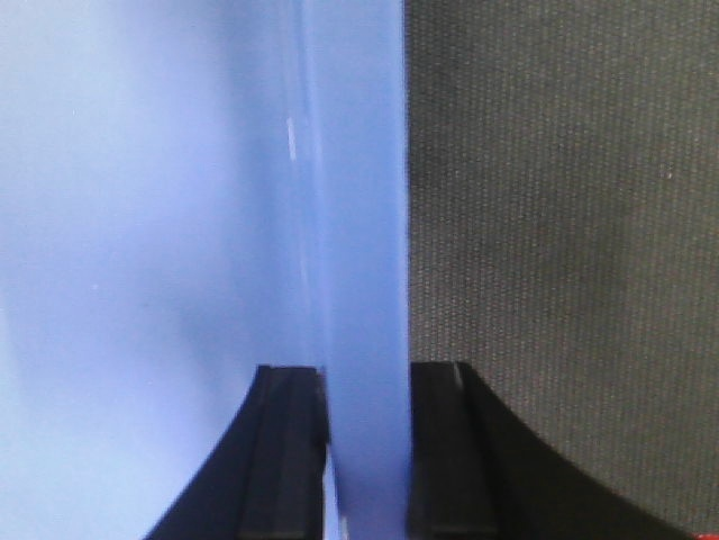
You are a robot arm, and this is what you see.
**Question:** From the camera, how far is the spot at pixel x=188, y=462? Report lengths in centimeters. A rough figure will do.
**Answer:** approx. 16 cm

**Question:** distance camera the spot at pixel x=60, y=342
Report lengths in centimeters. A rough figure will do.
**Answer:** approx. 15 cm

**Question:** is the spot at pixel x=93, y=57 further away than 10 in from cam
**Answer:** no

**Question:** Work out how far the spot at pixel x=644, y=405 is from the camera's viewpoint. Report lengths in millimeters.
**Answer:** approx. 195 mm

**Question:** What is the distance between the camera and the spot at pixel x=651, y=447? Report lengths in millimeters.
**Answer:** approx. 195 mm

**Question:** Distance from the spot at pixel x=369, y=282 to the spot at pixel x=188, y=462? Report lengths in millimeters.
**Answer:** approx. 110 mm

